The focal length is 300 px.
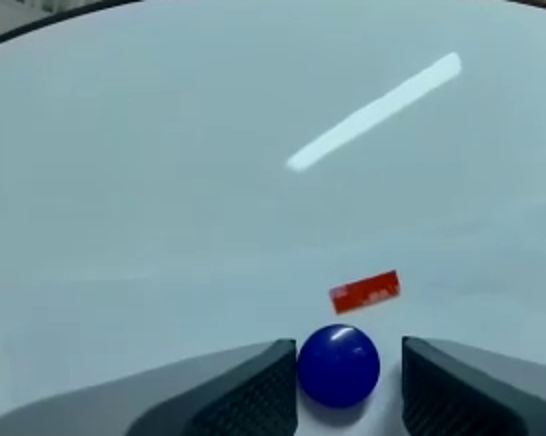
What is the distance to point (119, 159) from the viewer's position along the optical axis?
0.161 m

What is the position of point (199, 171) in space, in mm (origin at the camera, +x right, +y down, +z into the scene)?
(-37, -23, 152)

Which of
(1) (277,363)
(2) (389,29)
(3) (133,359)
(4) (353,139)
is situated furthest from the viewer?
(2) (389,29)

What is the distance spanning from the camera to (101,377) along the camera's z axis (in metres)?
0.114

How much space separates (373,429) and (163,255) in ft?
0.358

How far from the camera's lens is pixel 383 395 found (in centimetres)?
10.0

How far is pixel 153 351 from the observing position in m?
0.118

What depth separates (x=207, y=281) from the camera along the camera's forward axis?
128 millimetres

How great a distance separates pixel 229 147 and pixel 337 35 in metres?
0.130

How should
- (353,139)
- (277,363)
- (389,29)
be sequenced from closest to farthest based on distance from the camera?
(277,363) → (353,139) → (389,29)

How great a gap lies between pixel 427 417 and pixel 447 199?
0.100 metres

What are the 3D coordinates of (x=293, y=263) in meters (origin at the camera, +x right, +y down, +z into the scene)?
(0.008, 0.019, 0.127)

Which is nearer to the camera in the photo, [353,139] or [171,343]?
[171,343]

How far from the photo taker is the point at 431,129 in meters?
0.153

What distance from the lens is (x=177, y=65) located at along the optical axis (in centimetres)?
19.5

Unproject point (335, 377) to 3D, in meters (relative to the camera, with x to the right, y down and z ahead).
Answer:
(0.020, 0.057, 0.100)

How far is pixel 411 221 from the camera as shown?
0.424ft

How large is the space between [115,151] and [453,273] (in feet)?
0.602

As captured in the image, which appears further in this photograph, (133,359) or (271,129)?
(271,129)

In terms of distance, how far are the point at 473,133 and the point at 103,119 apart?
22.6cm

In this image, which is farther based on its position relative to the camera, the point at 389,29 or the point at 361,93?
the point at 389,29

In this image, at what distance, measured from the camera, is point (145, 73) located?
0.194 meters

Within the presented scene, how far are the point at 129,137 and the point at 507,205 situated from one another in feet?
0.692
